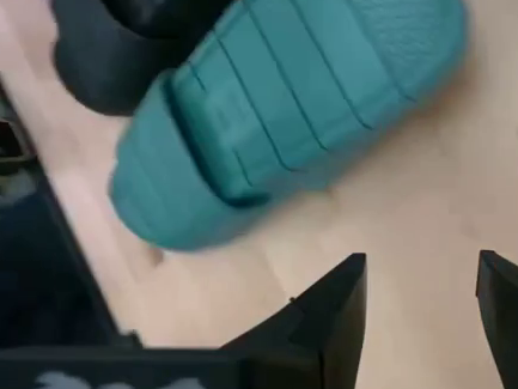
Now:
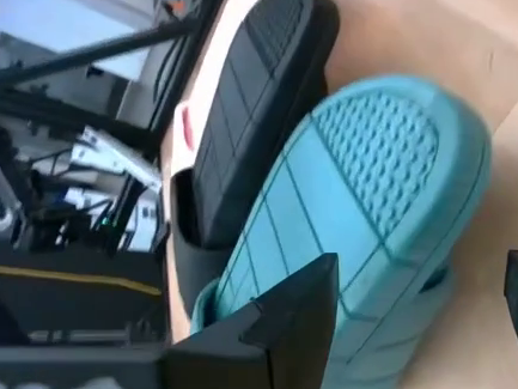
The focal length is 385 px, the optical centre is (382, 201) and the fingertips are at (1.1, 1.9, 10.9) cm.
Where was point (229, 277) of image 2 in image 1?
[194, 71]
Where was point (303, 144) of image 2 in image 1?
out of view
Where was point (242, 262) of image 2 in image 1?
[218, 63]
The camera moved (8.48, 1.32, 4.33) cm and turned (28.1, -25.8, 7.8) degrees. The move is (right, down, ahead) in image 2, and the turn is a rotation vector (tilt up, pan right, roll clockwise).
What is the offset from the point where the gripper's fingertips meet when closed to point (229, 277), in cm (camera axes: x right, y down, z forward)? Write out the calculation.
Same point in image 1: (194, 71)
Lens distortion: small
Without the rotation = (194, 71) rotated by (-28.1, 25.8, -7.8) degrees = (384, 283)
Disparity in x = 384 - 229 = 155 px
Pixels from centre = 384 - 382 = 2 px
Depth = (focal length * move right - pixels from centre * move ahead) / disparity = (385 * 8.48 - 2 * 4.33) / 155 = (3264.8 - 8.66) / 155 = 3256.14 / 155 = 21.0 cm
Right of the camera = (x - centre x) * depth / focal length = (229 - 382) * 21.0 / 385 = -8.3 cm
Down from the camera = (y - centre y) * depth / focal length = (277 - 201) * 21.0 / 385 = 4.1 cm
Offset = (right, down, depth) - fingertips = (-8.3, 4.1, 21.0) - (1.1, 1.9, 10.9) = (-9.4, 2.2, 10.1) cm
Is that point where the fingertips would close? no
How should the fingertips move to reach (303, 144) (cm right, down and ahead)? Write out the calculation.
Same point in image 1: out of view, so can't triangulate
Depth ≈ 17.6 cm
Right of the camera = (x - centre x) * depth / focal length = (303 - 382) * 17.6 / 385 = -3.6 cm
Down from the camera = (y - centre y) * depth / focal length = (144 - 201) * 17.6 / 385 = -2.6 cm
Offset = (right, down, depth) - fingertips = (-3.6, -2.6, 17.6) - (1.1, 1.9, 10.9) = (-4.7, -4.5, 6.7) cm
Is that point where the fingertips would close? no
